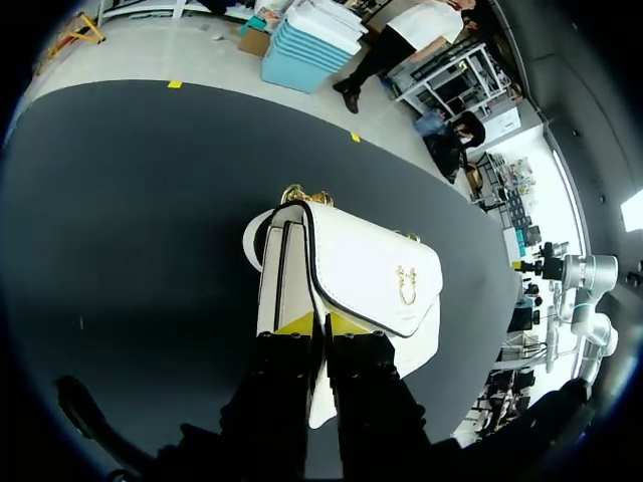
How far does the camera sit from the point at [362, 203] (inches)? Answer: Approx. 10.8 inches.
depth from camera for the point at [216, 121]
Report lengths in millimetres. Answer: Approx. 182 millimetres.
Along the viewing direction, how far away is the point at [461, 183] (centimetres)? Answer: Approx. 360.3 centimetres.
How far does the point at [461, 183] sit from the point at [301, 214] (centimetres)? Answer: Approx. 467.3 centimetres.
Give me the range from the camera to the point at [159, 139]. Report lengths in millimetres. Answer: Approx. 142 millimetres.
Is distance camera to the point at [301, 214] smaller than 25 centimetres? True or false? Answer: True.
